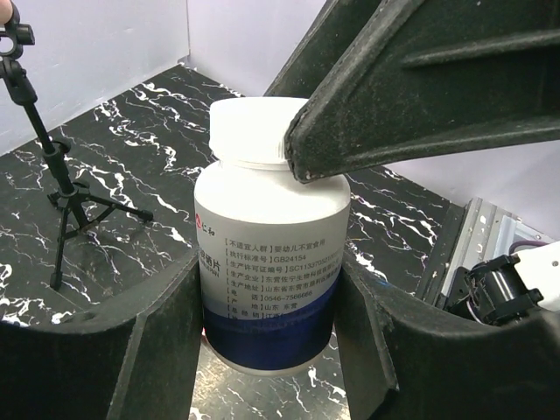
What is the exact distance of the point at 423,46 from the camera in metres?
0.079

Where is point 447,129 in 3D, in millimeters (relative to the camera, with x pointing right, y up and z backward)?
(45, 22, -88)

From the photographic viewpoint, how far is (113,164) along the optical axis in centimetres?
61.3

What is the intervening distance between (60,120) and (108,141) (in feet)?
0.355

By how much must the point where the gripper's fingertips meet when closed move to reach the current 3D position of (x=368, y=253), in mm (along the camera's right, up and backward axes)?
(161, -49, -422)

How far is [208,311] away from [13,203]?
0.570 m

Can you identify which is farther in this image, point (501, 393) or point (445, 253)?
point (445, 253)

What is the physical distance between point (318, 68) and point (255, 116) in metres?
0.050

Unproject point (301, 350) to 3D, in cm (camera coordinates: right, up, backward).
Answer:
(0.9, -4.6, -11.4)

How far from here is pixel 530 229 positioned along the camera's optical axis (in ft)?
2.165

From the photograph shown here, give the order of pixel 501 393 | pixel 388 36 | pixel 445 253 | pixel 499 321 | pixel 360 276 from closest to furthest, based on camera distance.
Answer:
1. pixel 501 393
2. pixel 388 36
3. pixel 360 276
4. pixel 499 321
5. pixel 445 253

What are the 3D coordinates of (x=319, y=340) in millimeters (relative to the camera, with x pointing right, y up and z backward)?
(16, -44, -119)

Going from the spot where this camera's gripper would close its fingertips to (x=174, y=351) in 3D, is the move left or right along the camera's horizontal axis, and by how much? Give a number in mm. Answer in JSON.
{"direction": "left", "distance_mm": 26}

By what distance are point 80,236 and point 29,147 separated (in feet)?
0.760

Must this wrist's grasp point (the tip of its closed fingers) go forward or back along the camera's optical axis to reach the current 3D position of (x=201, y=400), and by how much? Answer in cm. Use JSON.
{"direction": "forward", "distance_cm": 25.5}

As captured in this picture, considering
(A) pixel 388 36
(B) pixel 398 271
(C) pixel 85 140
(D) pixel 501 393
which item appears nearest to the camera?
(D) pixel 501 393

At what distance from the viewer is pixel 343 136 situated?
8.4 centimetres

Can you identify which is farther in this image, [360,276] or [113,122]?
[113,122]

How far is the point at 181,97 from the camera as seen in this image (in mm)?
760

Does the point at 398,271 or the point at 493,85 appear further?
the point at 398,271

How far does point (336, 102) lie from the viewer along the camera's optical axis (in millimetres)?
80

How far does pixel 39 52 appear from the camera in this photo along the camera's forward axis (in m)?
0.567

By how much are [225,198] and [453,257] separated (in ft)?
1.963

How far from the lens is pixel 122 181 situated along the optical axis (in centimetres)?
59.1

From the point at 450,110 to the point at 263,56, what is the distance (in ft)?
2.400

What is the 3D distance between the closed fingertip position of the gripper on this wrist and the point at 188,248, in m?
0.402

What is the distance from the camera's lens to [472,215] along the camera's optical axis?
66.0cm
